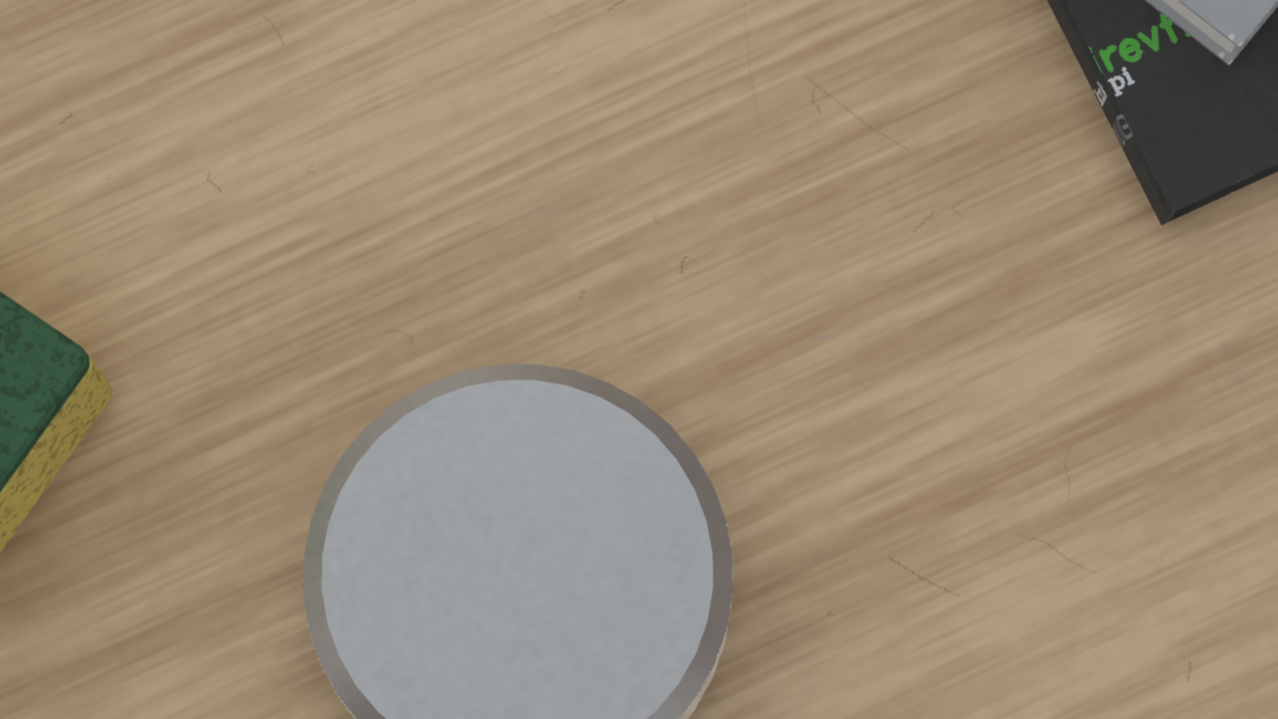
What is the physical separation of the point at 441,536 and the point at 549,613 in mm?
26

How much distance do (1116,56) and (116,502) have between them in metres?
0.227

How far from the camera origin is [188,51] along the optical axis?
2.646ft

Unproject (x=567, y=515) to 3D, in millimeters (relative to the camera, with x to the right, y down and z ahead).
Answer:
(-14, 31, 752)

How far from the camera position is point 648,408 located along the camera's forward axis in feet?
2.494

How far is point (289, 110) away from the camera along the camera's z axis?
0.804m

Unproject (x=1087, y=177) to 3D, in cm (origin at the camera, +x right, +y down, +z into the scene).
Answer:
(9.4, -3.8, 80.1)

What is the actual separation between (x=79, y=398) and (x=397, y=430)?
6.6 centimetres

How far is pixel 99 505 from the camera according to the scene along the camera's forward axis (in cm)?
78.8

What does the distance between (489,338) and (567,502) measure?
0.183 feet

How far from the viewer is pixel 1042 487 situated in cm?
78.9

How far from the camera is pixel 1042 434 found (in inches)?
31.13

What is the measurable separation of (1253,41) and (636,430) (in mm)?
157

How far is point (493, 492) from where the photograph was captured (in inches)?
29.65

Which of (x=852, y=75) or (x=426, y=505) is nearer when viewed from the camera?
(x=426, y=505)

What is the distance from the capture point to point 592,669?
74.6 centimetres

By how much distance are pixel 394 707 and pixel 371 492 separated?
0.043 m

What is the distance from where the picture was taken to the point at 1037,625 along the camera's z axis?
78.3cm

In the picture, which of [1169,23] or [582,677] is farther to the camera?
[1169,23]

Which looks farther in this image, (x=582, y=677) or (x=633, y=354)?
(x=633, y=354)

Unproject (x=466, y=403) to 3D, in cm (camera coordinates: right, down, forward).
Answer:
(-3.4, 0.9, 75.6)
